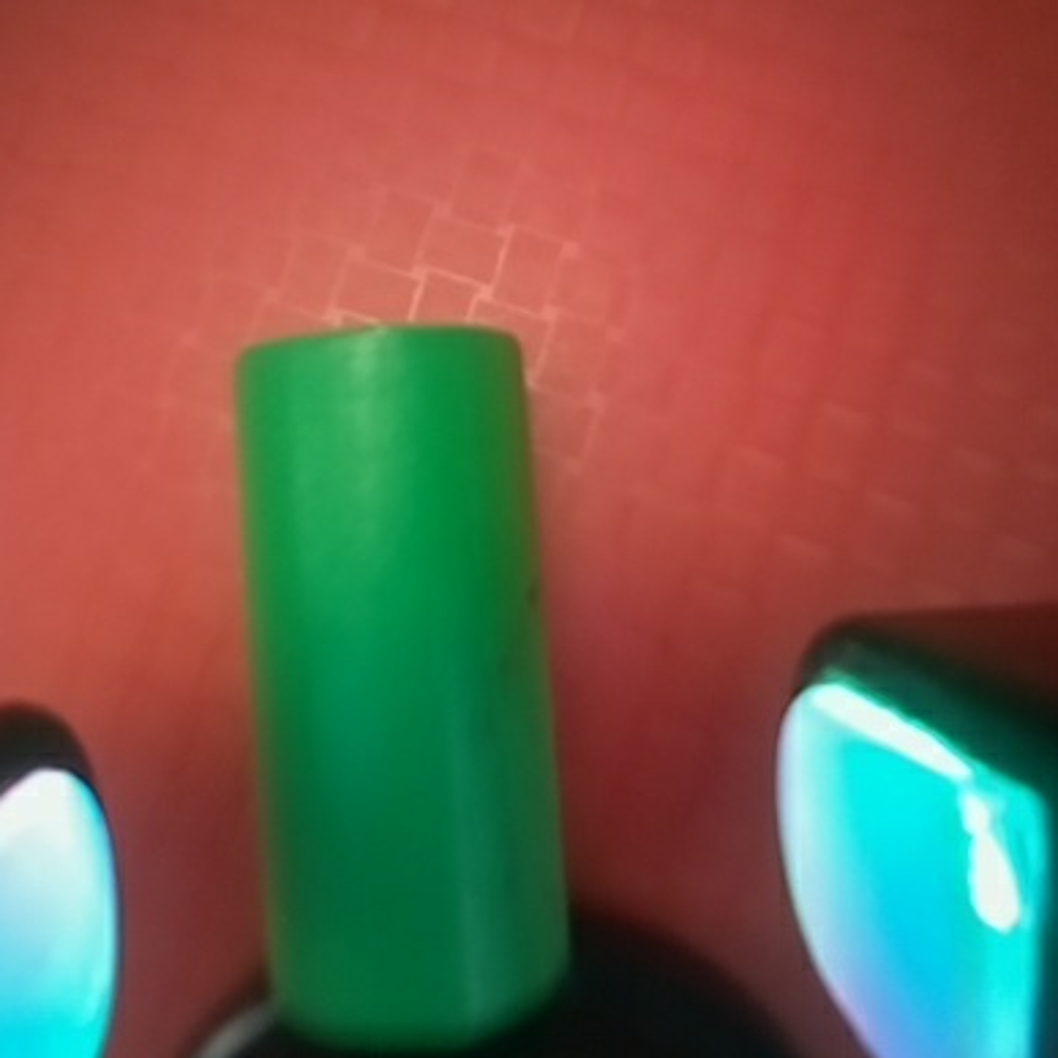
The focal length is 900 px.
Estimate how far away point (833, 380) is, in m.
0.107
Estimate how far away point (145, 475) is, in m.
0.110
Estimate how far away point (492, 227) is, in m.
0.111
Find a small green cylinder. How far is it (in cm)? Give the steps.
Position in the image: (402, 685)
Endpoints: (254, 697), (545, 680)
Apparent size = sqrt((545 - 254)**2 + (697 - 680)**2) = 291 px
Real size ~ 2.8 cm
Depth = focal length * real size / apparent size = 900 * 2.8 / 291 = 8.7 cm
